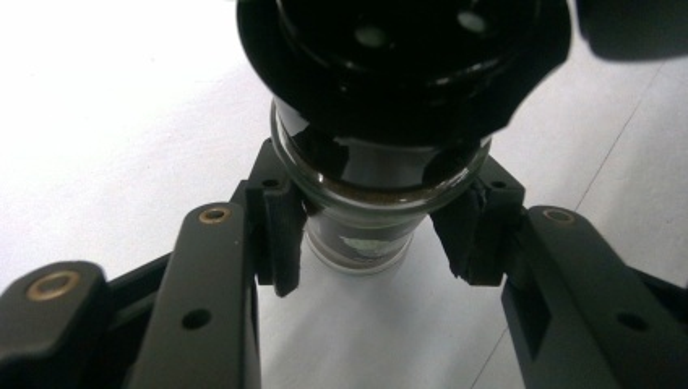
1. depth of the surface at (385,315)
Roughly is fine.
approximately 5 in
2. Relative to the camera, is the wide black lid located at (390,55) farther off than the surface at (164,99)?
no
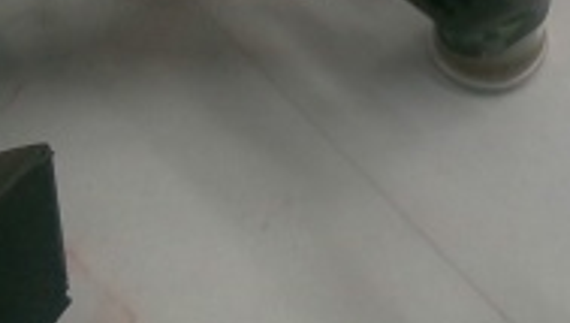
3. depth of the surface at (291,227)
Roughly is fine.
approximately 8 in
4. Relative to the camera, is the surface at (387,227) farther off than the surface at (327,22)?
no
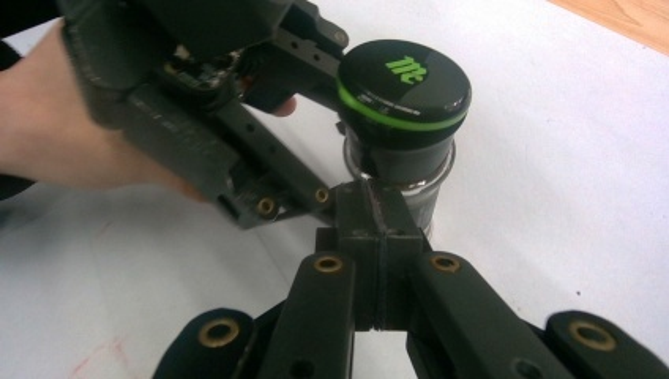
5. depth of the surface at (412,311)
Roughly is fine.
approximately 3 in
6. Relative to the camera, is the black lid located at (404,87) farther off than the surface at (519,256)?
no
